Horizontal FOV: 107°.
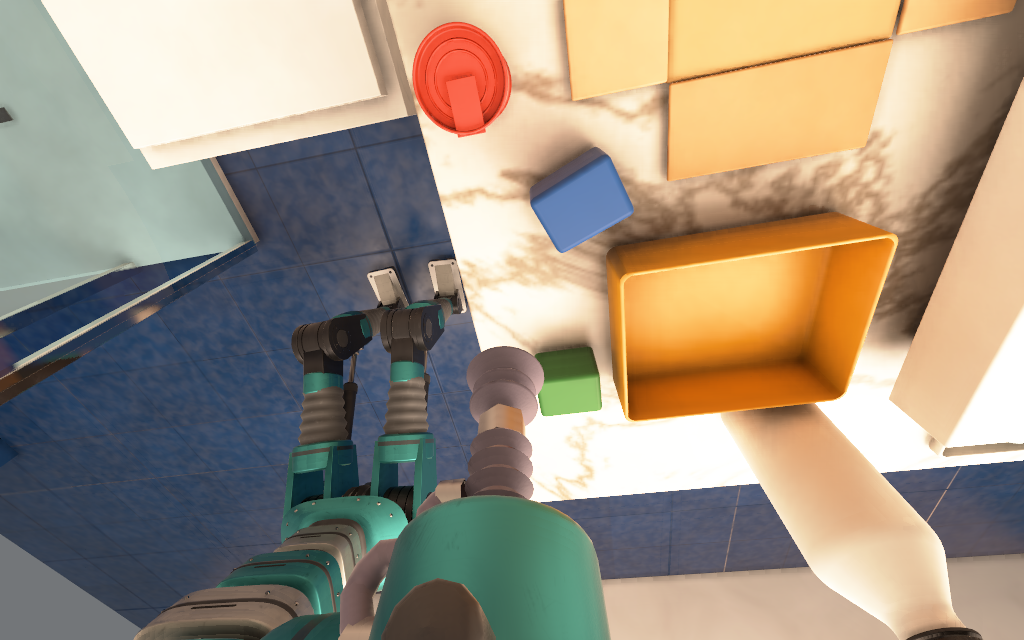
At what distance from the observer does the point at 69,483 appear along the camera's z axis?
1866 mm

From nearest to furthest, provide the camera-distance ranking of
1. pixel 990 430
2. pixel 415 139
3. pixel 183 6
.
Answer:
pixel 990 430, pixel 183 6, pixel 415 139

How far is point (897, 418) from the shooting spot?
0.36 meters

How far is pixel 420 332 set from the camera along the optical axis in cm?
80.4

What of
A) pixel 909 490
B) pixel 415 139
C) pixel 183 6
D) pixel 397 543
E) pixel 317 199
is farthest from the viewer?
pixel 909 490

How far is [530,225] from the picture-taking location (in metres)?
0.27

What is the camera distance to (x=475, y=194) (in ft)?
0.86

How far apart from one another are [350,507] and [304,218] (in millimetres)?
877

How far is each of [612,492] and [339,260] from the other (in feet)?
3.65

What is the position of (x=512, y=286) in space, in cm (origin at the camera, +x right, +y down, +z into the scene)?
(0.0, -2.6, 29.9)

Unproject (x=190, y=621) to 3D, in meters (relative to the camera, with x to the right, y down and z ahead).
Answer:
(-0.352, 0.330, 0.420)

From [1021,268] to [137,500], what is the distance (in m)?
2.91

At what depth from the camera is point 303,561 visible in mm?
522

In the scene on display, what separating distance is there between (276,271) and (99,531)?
2124mm

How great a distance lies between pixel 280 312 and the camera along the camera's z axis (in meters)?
1.34

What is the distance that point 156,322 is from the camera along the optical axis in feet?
4.50

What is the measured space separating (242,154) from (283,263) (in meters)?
0.33

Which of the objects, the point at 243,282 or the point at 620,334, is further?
the point at 243,282

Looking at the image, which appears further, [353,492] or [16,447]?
[16,447]

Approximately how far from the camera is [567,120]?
239 mm

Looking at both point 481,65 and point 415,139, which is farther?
point 415,139

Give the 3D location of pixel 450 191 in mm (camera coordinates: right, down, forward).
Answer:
(-42, -88, 263)

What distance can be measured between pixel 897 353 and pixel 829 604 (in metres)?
2.47
